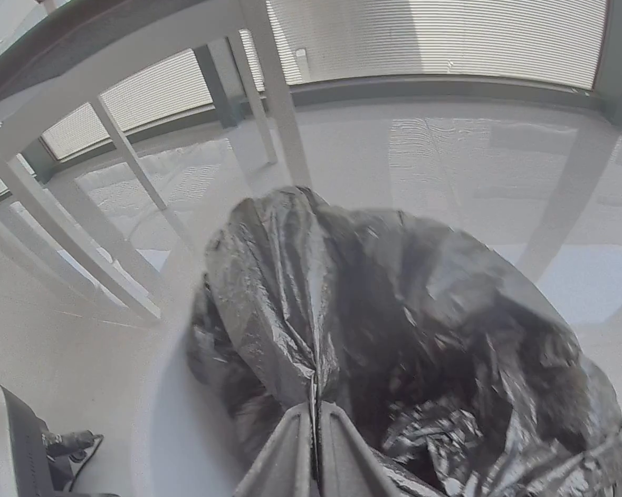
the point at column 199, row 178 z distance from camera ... 75 cm
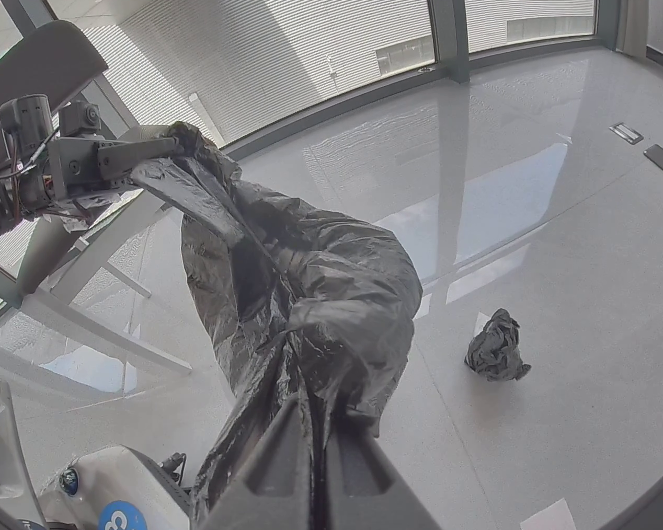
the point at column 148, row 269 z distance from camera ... 87 cm
